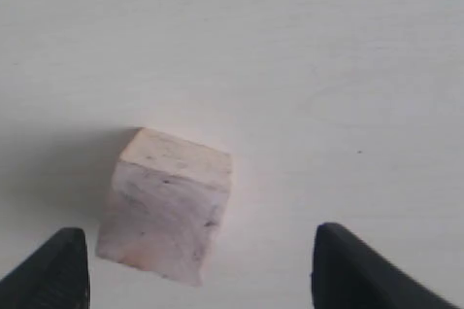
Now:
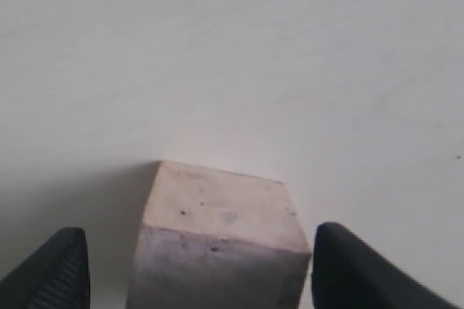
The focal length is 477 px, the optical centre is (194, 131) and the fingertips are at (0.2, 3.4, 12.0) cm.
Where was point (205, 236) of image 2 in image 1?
[160, 171]
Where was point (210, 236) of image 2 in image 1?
[163, 172]
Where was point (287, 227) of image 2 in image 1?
[220, 178]
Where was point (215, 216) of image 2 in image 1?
[172, 163]
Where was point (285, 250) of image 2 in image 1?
[213, 188]
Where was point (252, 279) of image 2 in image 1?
[187, 203]
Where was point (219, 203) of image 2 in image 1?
[177, 157]
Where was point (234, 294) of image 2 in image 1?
[174, 212]
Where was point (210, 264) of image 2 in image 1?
[162, 191]
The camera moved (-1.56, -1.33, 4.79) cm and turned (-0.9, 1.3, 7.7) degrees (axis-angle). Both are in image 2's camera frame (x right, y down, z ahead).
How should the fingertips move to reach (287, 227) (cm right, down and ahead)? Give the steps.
Match in image 1: (220, 178)
Lens distortion: small
Without the rotation = (220, 178) rotated by (0.9, -1.3, -7.7) degrees = (215, 167)
Shift in x = 215 - 287 = -72 px
Pixels from centre = 215 - 194 = 21 px
Depth = (focal length × move right - pixels from centre × move ahead) / shift = (477 × (-1.56) - 21 × 4.79) / (-72) = (-744.12 - 100.59) / (-72) = -844.71 / (-72) = 11.7 cm
Right of the camera = (x - centre x) × depth / focal length = (287 - 194) × 11.7 / 477 = 2.3 cm
Down from the camera = (y - centre y) × depth / focal length = (227 - 131) × 11.7 / 477 = 2.4 cm
From the fingertips = (right, down, depth) - fingertips = (2.3, 2.4, 11.7) - (0.2, 3.4, 12.0) = (2.1, -1.0, -0.3) cm
Between the fingers? maybe
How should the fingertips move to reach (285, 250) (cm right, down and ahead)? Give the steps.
Match in image 1: (213, 188)
Lens distortion: small
Without the rotation = (213, 188) rotated by (0.9, -1.3, -7.7) degrees = (209, 178)
Shift in x = 209 - 285 = -76 px
Pixels from centre = 209 - 194 = 15 px
Depth = (focal length × move right - pixels from centre × move ahead) / shift = (477 × (-1.56) - 15 × 4.79) / (-76) = (-744.12 - 71.85) / (-76) = -815.97 / (-76) = 10.7 cm
Right of the camera = (x - centre x) × depth / focal length = (285 - 194) × 10.7 / 477 = 2.0 cm
Down from the camera = (y - centre y) × depth / focal length = (250 - 131) × 10.7 / 477 = 2.7 cm
From the fingertips = (right, down, depth) - fingertips = (2.0, 2.7, 10.7) - (0.2, 3.4, 12.0) = (1.8, -0.7, -1.3) cm
Between the fingers? maybe
